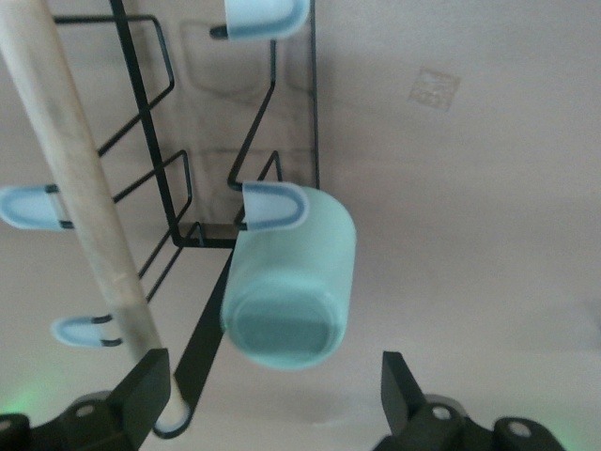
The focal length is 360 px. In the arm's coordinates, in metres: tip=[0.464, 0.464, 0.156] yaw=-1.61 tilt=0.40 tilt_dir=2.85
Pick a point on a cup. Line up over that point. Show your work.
Cup: at (285, 309)
Going straight down, the gripper lands at: (283, 333)
Offset right in the image ≈ 0.001 m
Offset up in the image ≈ 0.015 m
Image right, in the arm's axes = (cos(yaw), sin(yaw)) = (cos(-1.61), sin(-1.61)) = (-0.039, -0.999)
Image up, in the arm's axes = (-sin(yaw), cos(yaw)) = (0.999, -0.039)
Move = offset right × image right + offset up × image up = 0.001 × (-0.039, -0.999) + 0.015 × (0.999, -0.039) = (0.015, -0.002) m
Goal = tip + move = (0.464, 0.464) + (0.015, -0.002) = (0.479, 0.462) m
Length of the move = √(0.015² + (-0.002)²) = 0.015 m
Lined up before the move (within 0.02 m)? 0.015 < 0.02, so yes
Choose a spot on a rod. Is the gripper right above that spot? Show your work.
Rod: at (30, 41)
Going straight down, the gripper lands at: (283, 333)
Offset right in the image ≈ -0.056 m
Offset up in the image ≈ 0.129 m
Image right, in the arm's axes = (cos(yaw), sin(yaw)) = (cos(-1.61), sin(-1.61)) = (-0.039, -0.999)
Image up, in the arm's axes = (-sin(yaw), cos(yaw)) = (0.999, -0.039)
Move = offset right × image right + offset up × image up = -0.056 × (-0.039, -0.999) + 0.129 × (0.999, -0.039) = (0.131, 0.051) m
Goal = tip + move = (0.464, 0.464) + (0.131, 0.051) = (0.595, 0.515) m
Length of the move = √(0.131² + 0.051²) = 0.141 m
Lined up (within 0.02 m)? 0.141 ≥ 0.02, so no
